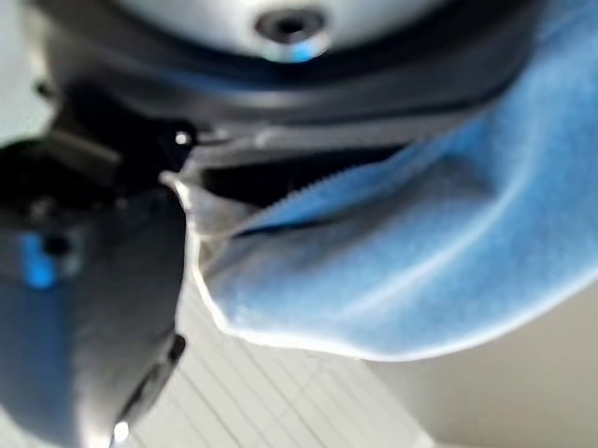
> Farther one, the spot at 398,266 or the spot at 116,308?
(A) the spot at 116,308
(B) the spot at 398,266
B
> Say the depth of the spot at 497,265.
(A) 1.0 cm
(B) 8.7 cm
(C) 2.1 cm
(D) 4.2 cm
B
> Is it the spot at 290,140 or the spot at 269,259 that's closer to the camera?
(A) the spot at 269,259
(B) the spot at 290,140
B
> Camera-to-spot at 447,106 range?
(A) 9.3 cm
(B) 6.5 cm
(C) 19.0 cm
(D) 13.3 cm
B
> What's the distance to the spot at 462,129 from the camera position?
(A) 4.9 cm
(B) 7.8 cm
B
> Give me the direct distance from the spot at 497,265 to the spot at 447,106.
(A) 1.8 cm
(B) 5.2 cm
(C) 3.1 cm
B
